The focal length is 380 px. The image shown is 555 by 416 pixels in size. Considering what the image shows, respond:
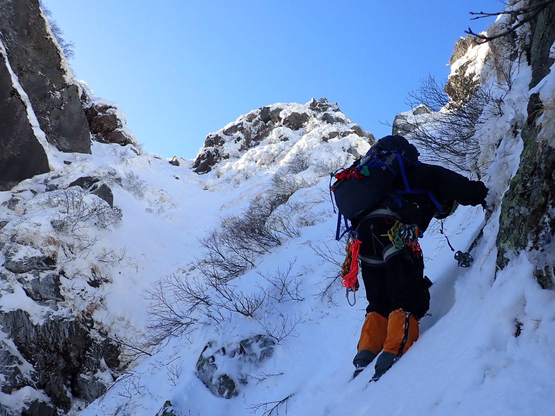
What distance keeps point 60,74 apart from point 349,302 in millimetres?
15945

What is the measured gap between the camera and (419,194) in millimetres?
2734

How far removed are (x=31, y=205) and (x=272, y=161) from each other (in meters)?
14.7

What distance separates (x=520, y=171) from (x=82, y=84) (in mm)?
28323

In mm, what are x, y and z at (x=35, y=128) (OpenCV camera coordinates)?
(-8183, -2667, 13647)

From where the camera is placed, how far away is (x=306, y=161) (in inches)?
717

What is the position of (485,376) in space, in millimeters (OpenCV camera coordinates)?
(840, 680, 1455)

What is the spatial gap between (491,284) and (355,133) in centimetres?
2231

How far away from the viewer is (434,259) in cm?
409

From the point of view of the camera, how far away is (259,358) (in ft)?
15.0

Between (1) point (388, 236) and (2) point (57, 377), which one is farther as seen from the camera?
(2) point (57, 377)

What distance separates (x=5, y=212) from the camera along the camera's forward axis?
1135cm

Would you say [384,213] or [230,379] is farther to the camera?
[230,379]

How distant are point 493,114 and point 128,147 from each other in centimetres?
2118

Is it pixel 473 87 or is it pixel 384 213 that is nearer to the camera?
pixel 384 213

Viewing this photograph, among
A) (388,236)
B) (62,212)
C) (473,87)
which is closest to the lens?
(388,236)

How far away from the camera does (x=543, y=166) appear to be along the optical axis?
5.83 feet

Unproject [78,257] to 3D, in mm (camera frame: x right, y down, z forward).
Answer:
(-4566, 1152, 9042)

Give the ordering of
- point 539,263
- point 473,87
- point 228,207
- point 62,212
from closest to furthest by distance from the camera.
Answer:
point 539,263
point 473,87
point 62,212
point 228,207

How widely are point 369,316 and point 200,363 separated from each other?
2525mm

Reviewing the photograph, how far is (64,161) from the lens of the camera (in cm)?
1501

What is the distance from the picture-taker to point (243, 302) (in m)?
5.25

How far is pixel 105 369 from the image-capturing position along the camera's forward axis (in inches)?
297
